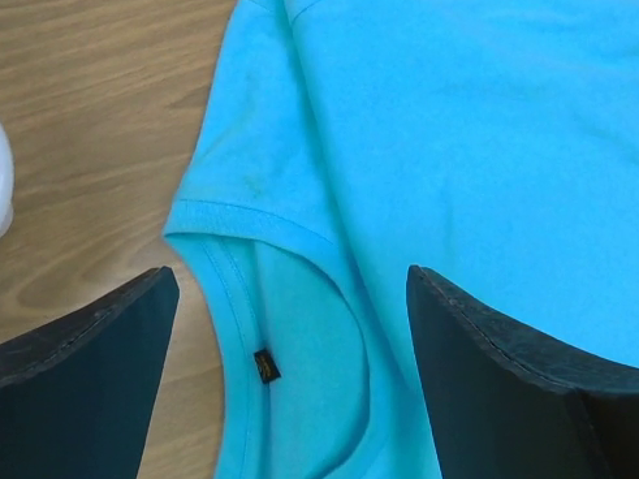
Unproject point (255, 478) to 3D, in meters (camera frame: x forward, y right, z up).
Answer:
(0.260, -0.032, -0.121)

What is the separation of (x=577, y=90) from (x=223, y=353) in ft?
0.850

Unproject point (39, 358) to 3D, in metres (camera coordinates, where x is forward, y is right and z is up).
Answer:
(0.082, -0.045, -0.019)

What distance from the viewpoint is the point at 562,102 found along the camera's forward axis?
30.5cm

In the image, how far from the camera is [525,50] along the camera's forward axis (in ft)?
0.999

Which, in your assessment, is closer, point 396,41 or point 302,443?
point 302,443

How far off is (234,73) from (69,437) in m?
0.232

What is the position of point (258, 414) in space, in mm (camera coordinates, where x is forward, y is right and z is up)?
(264, -32, -90)

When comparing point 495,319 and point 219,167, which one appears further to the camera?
point 219,167

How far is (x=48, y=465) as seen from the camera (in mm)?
80

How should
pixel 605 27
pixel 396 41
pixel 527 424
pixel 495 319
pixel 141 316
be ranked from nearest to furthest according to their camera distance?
pixel 527 424, pixel 495 319, pixel 141 316, pixel 396 41, pixel 605 27

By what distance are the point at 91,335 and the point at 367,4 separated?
25.3cm

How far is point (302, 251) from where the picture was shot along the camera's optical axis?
0.270 meters

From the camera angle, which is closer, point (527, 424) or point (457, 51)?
point (527, 424)

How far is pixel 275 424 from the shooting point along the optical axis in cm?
26.3

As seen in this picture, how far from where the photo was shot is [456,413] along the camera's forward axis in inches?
4.18

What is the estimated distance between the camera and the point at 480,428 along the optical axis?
0.092 m

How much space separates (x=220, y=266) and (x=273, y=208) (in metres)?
0.041

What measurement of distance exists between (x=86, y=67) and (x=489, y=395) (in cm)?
27.2

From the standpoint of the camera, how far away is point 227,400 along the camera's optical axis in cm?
26.3

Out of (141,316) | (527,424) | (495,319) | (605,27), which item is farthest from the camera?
(605,27)

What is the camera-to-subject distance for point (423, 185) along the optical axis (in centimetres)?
28.1

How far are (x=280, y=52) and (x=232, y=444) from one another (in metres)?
0.212
